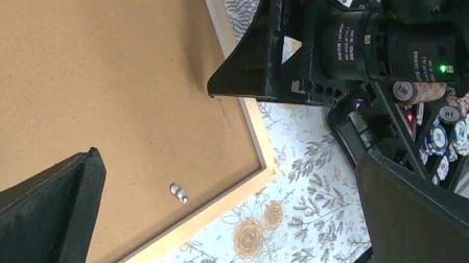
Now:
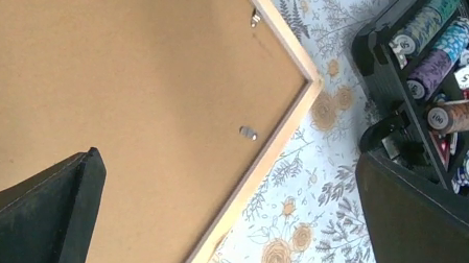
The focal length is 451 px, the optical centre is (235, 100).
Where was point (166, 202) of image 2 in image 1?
[132, 189]
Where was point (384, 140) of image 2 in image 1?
[352, 114]
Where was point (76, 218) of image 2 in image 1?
on the gripper
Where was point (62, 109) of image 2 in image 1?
[16, 100]
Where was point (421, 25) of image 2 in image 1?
out of view
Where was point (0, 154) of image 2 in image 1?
out of view
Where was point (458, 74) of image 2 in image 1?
hidden
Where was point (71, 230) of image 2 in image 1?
on the gripper
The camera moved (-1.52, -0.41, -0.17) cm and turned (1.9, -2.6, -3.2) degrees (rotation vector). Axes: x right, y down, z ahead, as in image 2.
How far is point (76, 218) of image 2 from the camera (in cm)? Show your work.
Same point in image 1: it moves with the camera, so can't triangulate
Depth by eye ≈ 12.4 cm
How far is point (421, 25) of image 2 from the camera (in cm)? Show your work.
Same point in image 1: out of view, so can't triangulate
Depth by eye ≈ 55.4 cm
